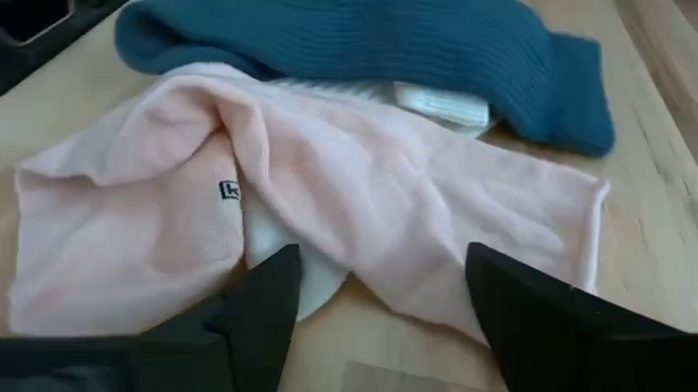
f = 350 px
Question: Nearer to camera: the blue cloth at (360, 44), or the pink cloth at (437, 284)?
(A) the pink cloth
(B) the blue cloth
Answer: A

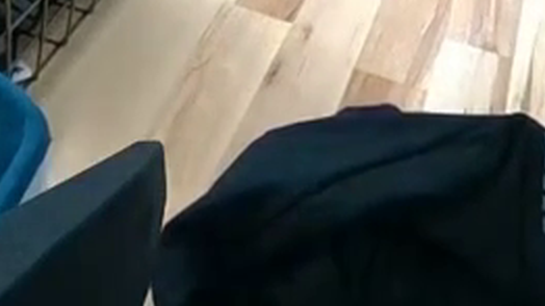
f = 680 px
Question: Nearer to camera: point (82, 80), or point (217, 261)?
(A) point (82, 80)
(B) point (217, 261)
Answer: B

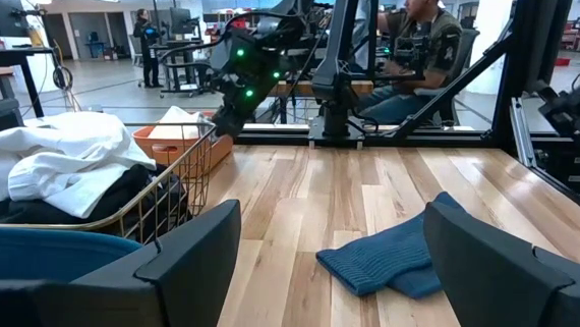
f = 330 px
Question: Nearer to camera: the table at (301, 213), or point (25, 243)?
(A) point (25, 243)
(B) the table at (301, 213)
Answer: A

